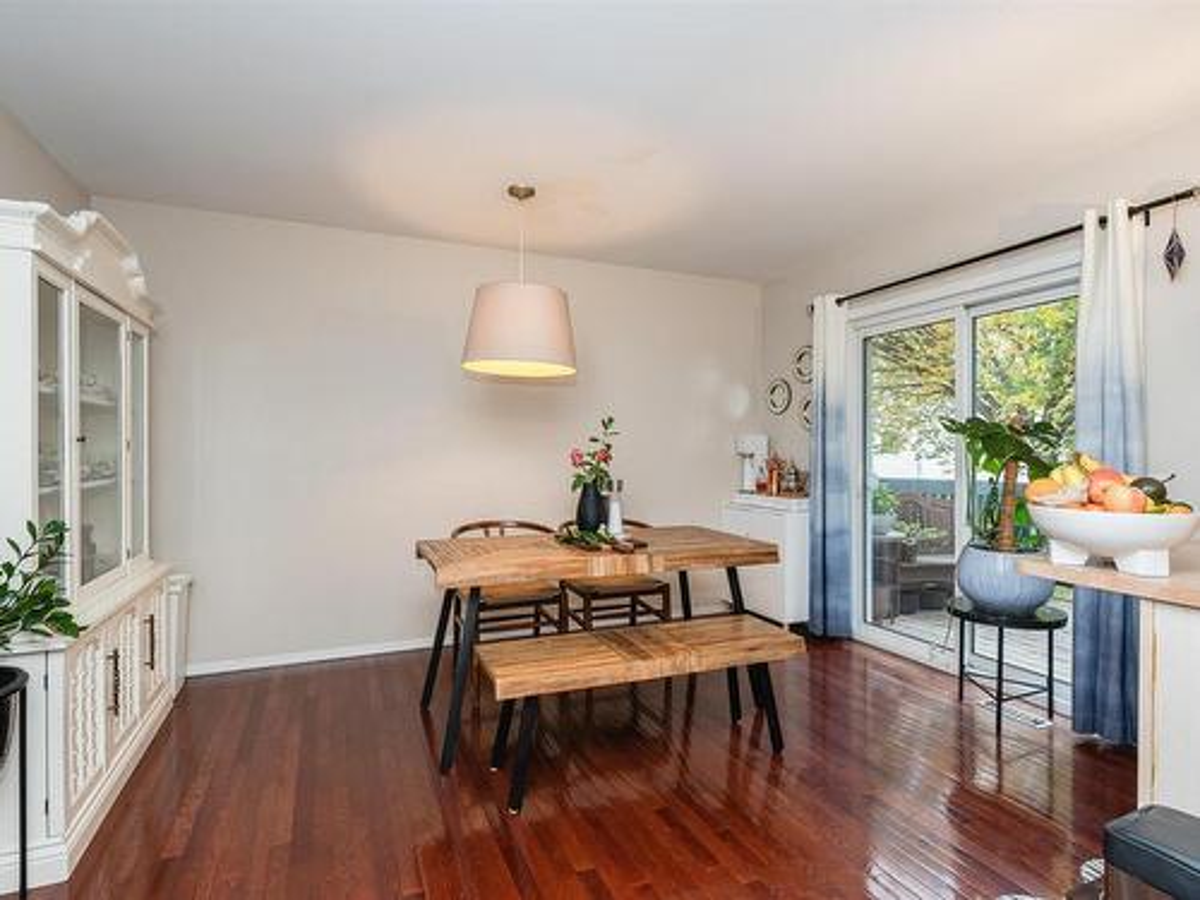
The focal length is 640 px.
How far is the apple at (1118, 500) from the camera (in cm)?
142.6
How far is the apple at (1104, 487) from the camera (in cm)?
149.4
